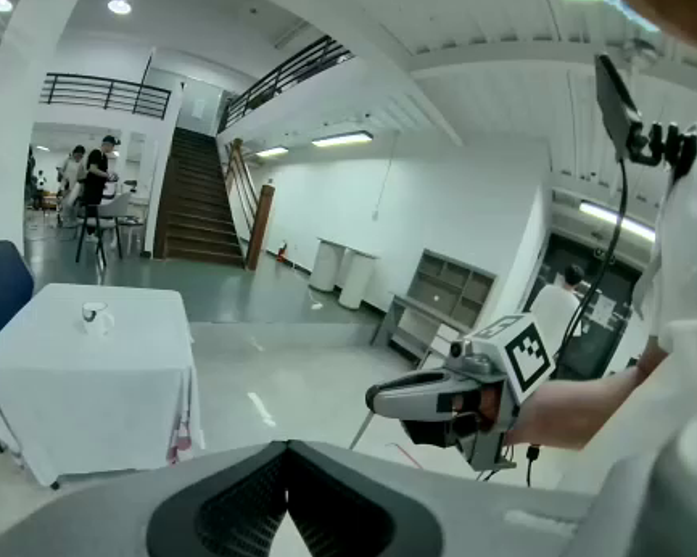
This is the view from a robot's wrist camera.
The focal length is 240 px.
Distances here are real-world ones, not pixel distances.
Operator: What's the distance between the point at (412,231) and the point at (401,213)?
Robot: 0.32 m
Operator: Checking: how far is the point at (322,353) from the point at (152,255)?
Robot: 2.50 m
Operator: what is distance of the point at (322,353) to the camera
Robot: 2.32 m
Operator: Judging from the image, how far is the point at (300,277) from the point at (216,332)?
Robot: 2.39 m
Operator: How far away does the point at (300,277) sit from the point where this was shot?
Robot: 3.96 m
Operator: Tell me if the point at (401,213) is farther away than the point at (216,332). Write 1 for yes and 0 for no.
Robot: 1
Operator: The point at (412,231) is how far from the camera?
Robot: 3.25 m
